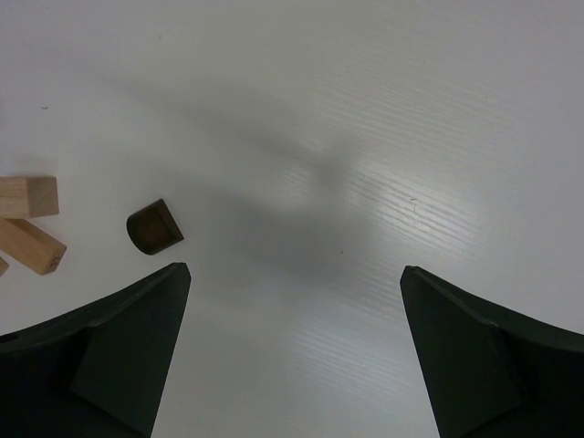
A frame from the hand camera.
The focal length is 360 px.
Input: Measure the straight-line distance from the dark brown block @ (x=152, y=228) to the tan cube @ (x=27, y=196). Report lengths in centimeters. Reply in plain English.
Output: Approximately 9.0 cm.
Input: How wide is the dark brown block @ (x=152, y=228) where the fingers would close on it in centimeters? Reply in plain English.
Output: Best guess: 3.4 cm.
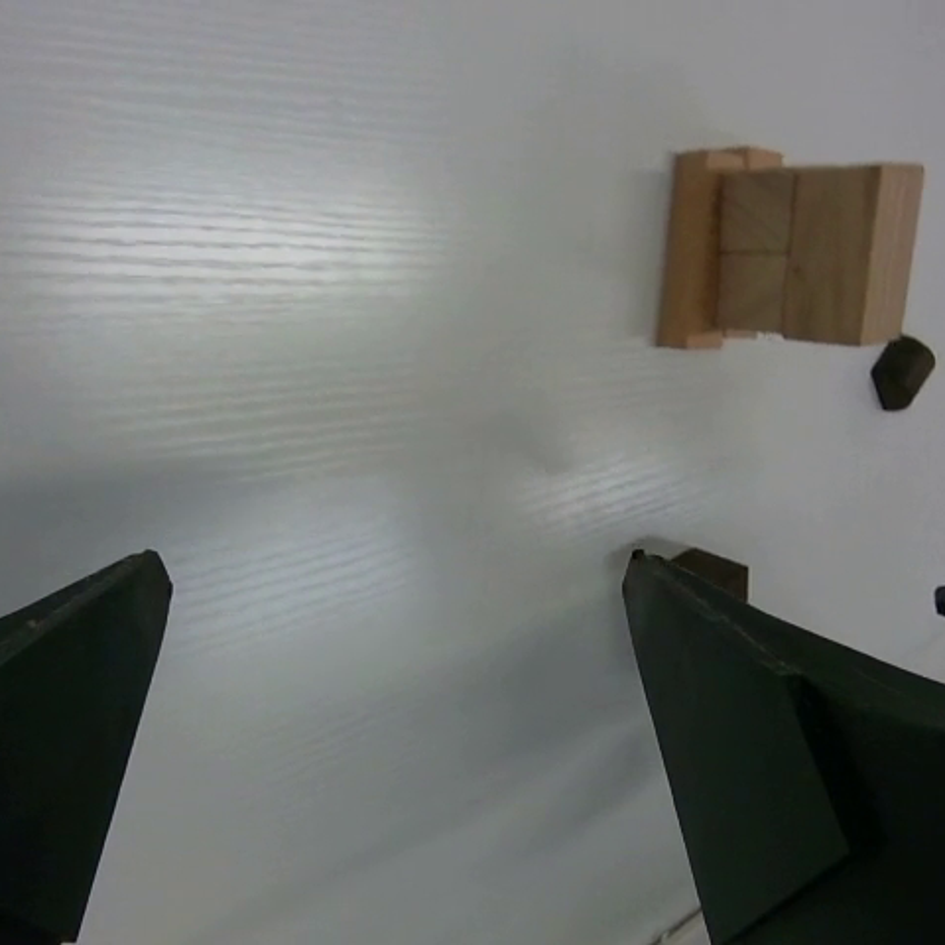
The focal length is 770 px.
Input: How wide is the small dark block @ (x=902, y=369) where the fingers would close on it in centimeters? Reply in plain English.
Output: Best guess: 2.8 cm.
